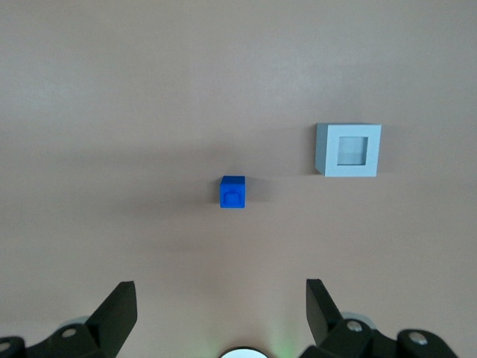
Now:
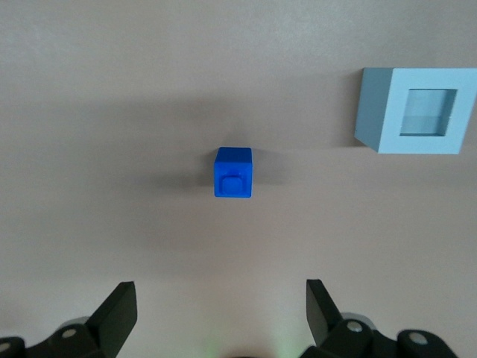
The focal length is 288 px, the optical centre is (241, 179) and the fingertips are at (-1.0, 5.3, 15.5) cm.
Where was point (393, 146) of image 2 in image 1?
[333, 172]
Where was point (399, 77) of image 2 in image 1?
[332, 129]
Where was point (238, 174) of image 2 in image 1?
[236, 191]
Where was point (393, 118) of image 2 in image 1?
[331, 154]
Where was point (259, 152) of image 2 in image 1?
[251, 179]
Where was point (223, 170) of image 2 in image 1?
[226, 189]
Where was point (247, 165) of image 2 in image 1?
[242, 185]
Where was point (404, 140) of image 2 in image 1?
[340, 168]
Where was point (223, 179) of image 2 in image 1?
[225, 194]
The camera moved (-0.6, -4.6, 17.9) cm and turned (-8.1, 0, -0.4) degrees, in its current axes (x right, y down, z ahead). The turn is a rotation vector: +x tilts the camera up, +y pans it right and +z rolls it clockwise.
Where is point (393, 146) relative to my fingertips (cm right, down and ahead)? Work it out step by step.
Same point in image 1: (333, 172)
Lens distortion: small
With the camera's turn undone = (333, 172) rotated by (8.1, 0, 0.4) degrees = (334, 132)
Disparity in x = 334 − 393 = -59 px
Pixels from centre = 334 − 241 = 93 px
Depth = (focal length × move right − pixels from centre × move ahead) ÷ disparity = (288 × (-0.6) − 93 × 17.9) ÷ (-59) = (-172.8 − 1664.7) ÷ (-59) = -1837.5 ÷ (-59) = 31.1 cm
Right of the camera = (x − centre x) × depth ÷ focal length = (393 − 241) × 31.1 ÷ 288 = 16.4 cm
Down from the camera = (y − centre y) × depth ÷ focal length = (146 − 179) × 31.1 ÷ 288 = -3.6 cm
From the fingertips = (right, down, depth) − fingertips = (16.4, -3.6, 31.1) − (-1.0, 5.3, 15.5) = (17.4, -8.9, 15.6) cm
Would the fingertips close on that exact spot? no
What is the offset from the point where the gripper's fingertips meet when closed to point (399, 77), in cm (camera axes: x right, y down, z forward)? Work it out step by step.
Same point in image 1: (332, 129)
Lens distortion: small
With the camera's turn undone = (332, 129) rotated by (8.1, 0, 0.4) degrees = (336, 86)
Disparity in x = 336 − 399 = -63 px
Pixels from centre = 336 − 241 = 95 px
Depth = (focal length × move right − pixels from centre × move ahead) ÷ disparity = (288 × (-0.6) − 95 × 17.9) ÷ (-63) = (-172.8 − 1700.5) ÷ (-63) = -1873.3 ÷ (-63) = 29.7 cm
Right of the camera ≈ 16.4 cm
Down from the camera ≈ -10.7 cm
From the fingertips = (right, down, depth) − fingertips = (16.4, -10.7, 29.7) − (-1.0, 5.3, 15.5) = (17.4, -16.0, 14.2) cm
Would the fingertips close on that exact spot? no
